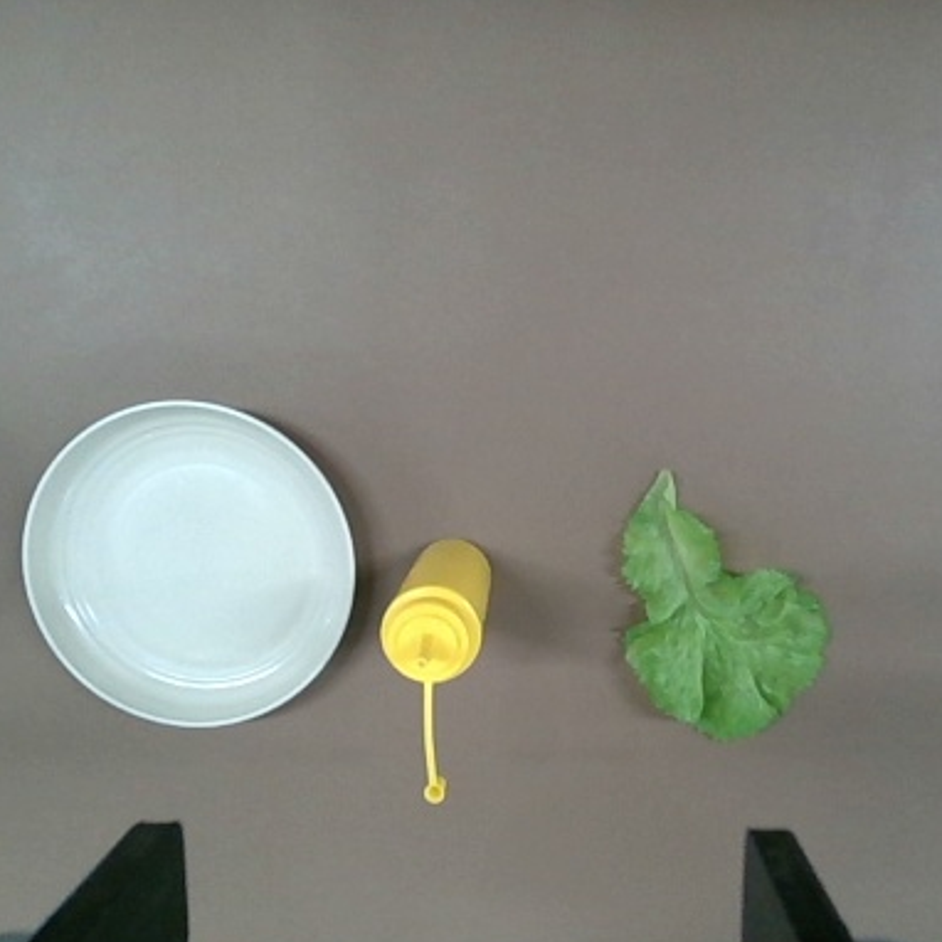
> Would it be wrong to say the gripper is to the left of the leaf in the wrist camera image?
No.
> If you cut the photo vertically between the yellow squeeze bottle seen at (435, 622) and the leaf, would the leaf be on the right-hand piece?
Yes.
